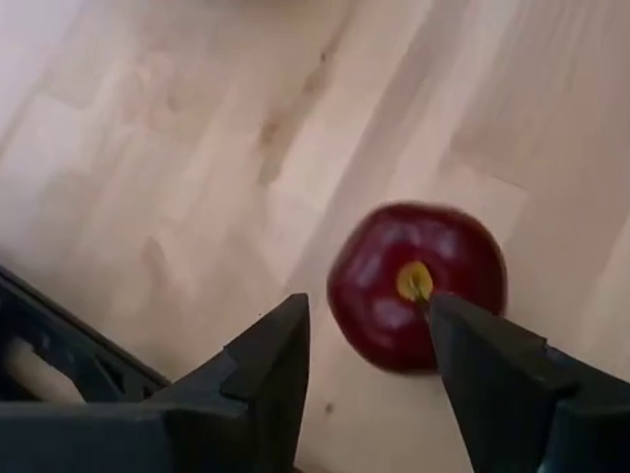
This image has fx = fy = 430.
- farther of the spot at pixel (567,214) and the spot at pixel (404,291): the spot at pixel (567,214)
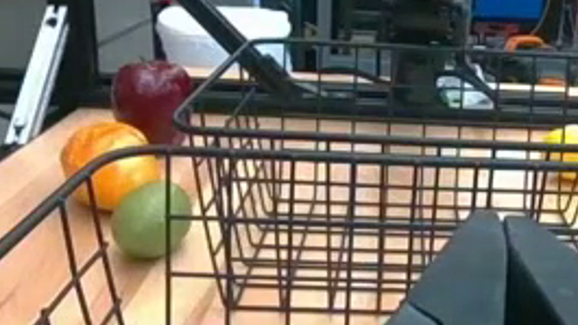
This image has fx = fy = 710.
- farther of the spot at pixel (184,245) and the spot at pixel (450,256): the spot at pixel (184,245)
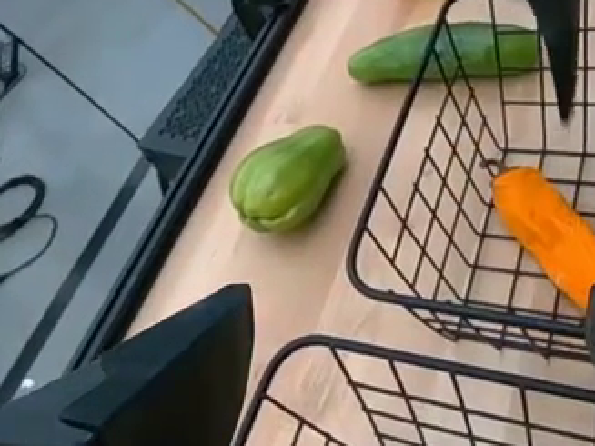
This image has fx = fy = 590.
- farther of the spot at pixel (33,122) and the spot at pixel (463,221): the spot at pixel (33,122)
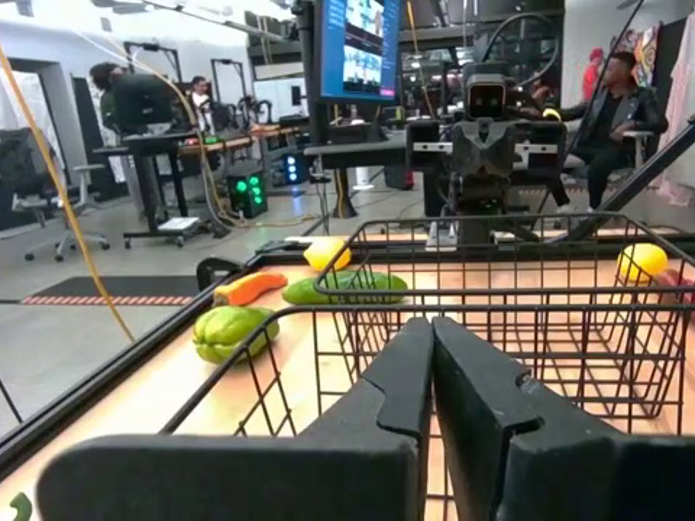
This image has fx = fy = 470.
- farther of the spot at pixel (99,410) and the spot at pixel (494,462): the spot at pixel (99,410)
